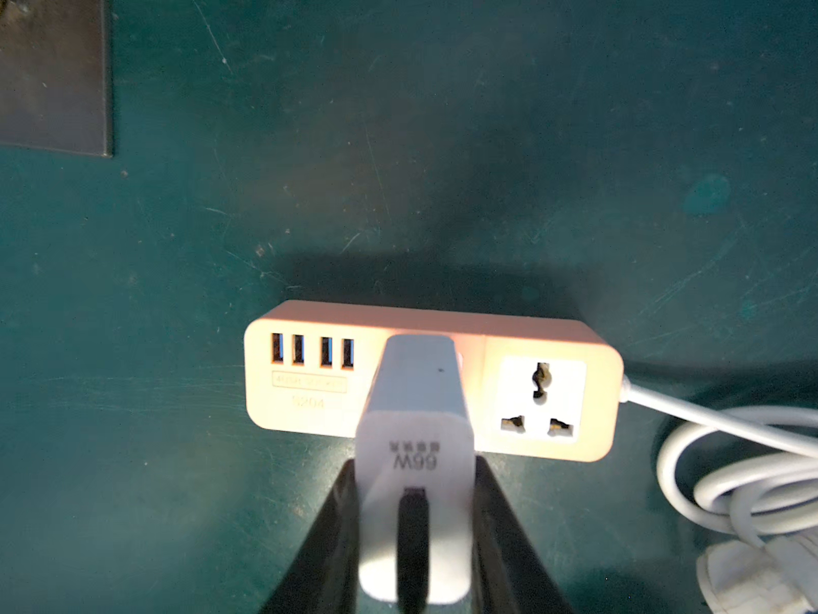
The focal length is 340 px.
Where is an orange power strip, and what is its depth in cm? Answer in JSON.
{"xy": [309, 382], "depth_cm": 15.0}
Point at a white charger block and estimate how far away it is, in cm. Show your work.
Pixel: (415, 404)
Endpoints: (355, 469), (474, 469)
Apparent span = 474 − 355 = 119 px
Actual span ≈ 2.7 cm
Depth = focal length × actual span ÷ apparent span = 340 × 2.7 ÷ 119 = 7.7 cm
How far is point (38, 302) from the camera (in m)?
0.190
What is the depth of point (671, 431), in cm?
17.0
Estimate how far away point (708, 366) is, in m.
0.164
